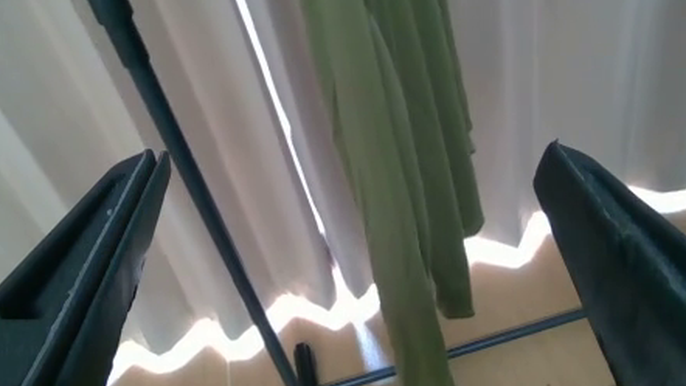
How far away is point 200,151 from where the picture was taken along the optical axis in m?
0.865

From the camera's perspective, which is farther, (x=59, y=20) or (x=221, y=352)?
(x=221, y=352)

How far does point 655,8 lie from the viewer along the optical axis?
83.0 centimetres

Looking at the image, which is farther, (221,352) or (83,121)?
(221,352)

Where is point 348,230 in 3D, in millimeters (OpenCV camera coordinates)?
(8, 74, 1008)

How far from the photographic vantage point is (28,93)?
0.758 meters

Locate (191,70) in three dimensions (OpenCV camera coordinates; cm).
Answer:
(-24.2, -19.5, 78.6)

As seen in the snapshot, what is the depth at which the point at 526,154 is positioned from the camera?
96.6 cm

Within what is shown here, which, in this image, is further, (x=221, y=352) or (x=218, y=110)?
(x=221, y=352)

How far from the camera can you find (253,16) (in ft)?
2.453

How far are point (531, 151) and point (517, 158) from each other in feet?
0.095

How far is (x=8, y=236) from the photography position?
0.887 m

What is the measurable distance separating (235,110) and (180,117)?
9.0 centimetres

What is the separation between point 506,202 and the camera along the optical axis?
103.1 centimetres

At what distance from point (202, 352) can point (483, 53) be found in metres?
0.883

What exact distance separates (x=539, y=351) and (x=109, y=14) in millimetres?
927

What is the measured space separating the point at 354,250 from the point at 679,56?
0.668m

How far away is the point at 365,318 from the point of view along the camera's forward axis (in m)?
1.131

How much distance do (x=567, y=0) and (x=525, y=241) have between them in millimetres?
510

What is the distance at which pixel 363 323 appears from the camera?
3.679 feet

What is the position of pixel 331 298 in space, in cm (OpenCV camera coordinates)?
(-2.9, 23.4, 112.3)
